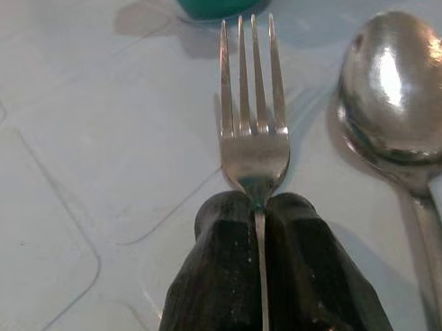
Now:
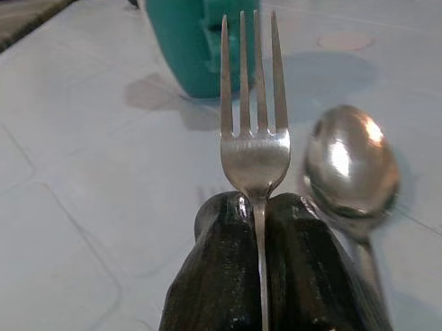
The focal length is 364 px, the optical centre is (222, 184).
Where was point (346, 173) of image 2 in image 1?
[396, 104]
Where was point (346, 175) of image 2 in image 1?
[396, 108]
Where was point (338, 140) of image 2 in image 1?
[386, 58]
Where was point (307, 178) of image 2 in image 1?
[342, 111]
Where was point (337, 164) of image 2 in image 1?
[383, 91]
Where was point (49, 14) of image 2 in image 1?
out of view
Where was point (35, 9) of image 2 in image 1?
out of view
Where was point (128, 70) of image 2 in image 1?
out of view
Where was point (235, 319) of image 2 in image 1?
on the gripper
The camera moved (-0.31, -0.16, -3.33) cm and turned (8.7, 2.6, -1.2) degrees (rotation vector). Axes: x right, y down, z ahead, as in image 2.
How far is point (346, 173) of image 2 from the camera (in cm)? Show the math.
Match in image 1: (396, 104)
Lens distortion: small
Without the rotation = (396, 104) rotated by (-8.7, -2.6, 1.2) degrees = (374, 165)
Parallax in x = 374 − 346 = 28 px
Pixels from centre = 374 − 222 = 152 px
Depth = (focal length × move right − pixels from centre × move ahead) / parallax = (364 × (-0.31) − 152 × (-3.33)) / 28 = (-112.84 − (-506.16)) / 28 = 393.32 / 28 = 14.0 cm
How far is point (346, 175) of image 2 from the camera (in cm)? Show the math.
Match in image 1: (396, 108)
Lens distortion: small
Without the rotation = (396, 108) rotated by (-8.7, -2.6, 1.2) degrees = (374, 169)
Parallax in x = 374 − 346 = 28 px
Pixels from centre = 374 − 222 = 152 px
Depth = (focal length × move right − pixels from centre × move ahead) / parallax = (364 × (-0.31) − 152 × (-3.33)) / 28 = (-112.84 − (-506.16)) / 28 = 393.32 / 28 = 14.0 cm
